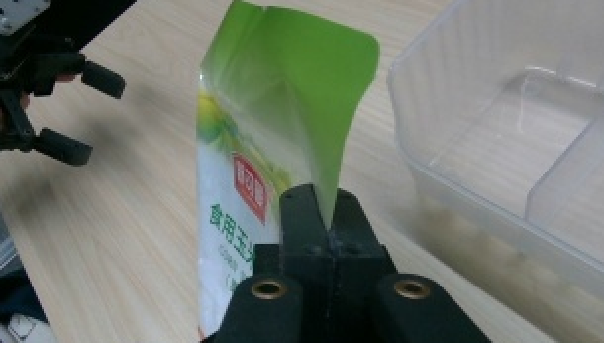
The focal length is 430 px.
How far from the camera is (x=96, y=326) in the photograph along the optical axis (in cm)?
31.7

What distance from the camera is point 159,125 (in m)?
0.429

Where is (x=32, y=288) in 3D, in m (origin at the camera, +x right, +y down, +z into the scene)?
(-0.242, 0.105, 0.364)

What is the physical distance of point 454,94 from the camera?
29.0cm

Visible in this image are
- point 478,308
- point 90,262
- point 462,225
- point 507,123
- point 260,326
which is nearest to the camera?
point 260,326

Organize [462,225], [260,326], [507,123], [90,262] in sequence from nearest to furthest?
[260,326] < [462,225] < [507,123] < [90,262]

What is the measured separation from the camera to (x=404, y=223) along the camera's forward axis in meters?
0.285

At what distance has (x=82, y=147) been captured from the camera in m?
0.338

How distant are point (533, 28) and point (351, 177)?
15.2 cm

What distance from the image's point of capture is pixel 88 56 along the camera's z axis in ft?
1.844

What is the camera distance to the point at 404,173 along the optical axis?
307 millimetres

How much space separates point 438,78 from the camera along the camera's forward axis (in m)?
0.270

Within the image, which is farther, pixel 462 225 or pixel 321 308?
pixel 462 225

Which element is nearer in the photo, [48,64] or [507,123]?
[507,123]

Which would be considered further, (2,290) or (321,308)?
(2,290)

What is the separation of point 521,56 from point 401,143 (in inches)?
4.80

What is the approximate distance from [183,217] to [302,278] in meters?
0.290

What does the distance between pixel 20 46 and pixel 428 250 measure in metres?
0.346

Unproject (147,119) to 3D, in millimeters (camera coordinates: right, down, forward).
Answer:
(-161, -53, 441)

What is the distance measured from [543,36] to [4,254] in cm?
154.2

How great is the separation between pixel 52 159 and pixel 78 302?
7.72 inches

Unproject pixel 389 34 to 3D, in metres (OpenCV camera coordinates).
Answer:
(0.077, -0.121, 0.394)

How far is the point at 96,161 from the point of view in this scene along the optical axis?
1.418 feet
